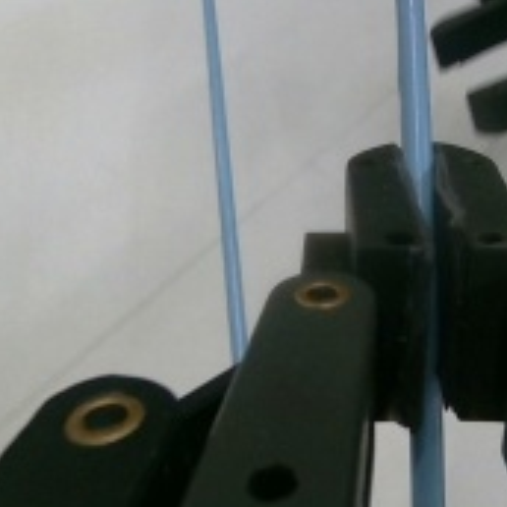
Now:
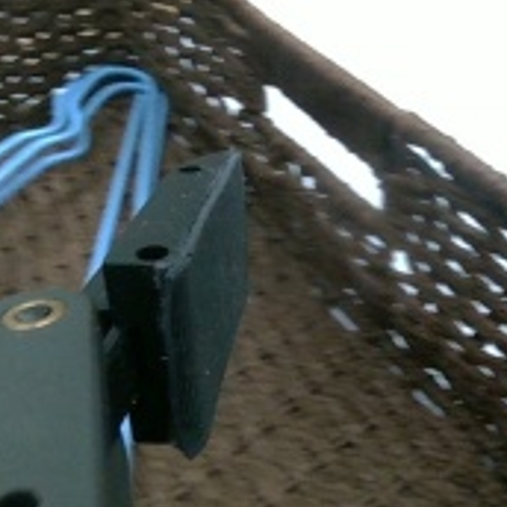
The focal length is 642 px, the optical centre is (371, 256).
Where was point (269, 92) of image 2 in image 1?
out of view
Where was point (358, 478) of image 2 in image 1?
out of view
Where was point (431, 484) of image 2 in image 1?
out of view
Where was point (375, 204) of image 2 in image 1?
out of view
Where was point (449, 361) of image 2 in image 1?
out of view
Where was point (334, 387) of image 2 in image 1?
out of view
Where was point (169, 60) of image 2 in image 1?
out of view
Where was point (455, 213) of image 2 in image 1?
out of view
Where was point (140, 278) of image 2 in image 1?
on the gripper
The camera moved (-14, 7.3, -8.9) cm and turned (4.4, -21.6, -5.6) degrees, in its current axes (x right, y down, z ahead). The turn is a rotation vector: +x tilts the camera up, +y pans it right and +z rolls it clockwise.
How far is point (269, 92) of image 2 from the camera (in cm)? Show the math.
In image 1: out of view, so can't triangulate
Depth by eye ≈ 27.4 cm
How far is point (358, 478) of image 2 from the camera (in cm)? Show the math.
In image 1: out of view, so can't triangulate
Depth by eye ≈ 23.9 cm
